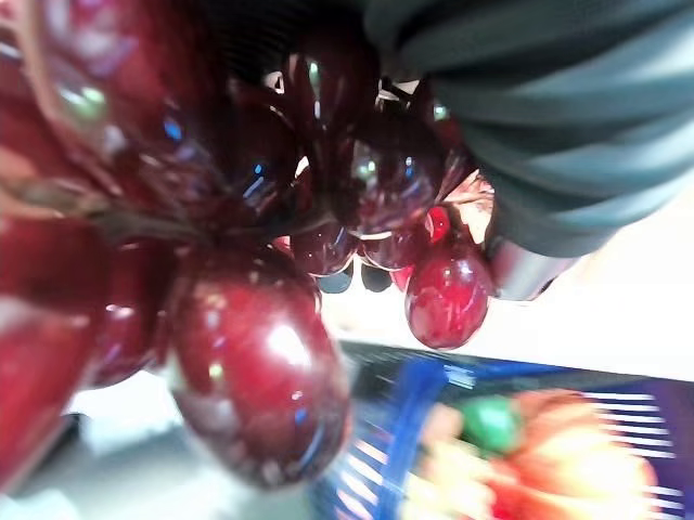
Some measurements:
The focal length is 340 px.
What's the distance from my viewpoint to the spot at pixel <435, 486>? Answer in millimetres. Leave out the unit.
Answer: 372
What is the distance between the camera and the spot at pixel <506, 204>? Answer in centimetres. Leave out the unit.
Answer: 6.7
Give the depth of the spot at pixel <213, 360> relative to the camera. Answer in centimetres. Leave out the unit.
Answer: 6.3
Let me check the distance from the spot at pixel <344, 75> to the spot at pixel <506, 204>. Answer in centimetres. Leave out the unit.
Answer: 4.0
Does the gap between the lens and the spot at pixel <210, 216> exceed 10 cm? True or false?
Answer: false
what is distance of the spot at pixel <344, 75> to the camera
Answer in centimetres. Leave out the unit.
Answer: 6.2
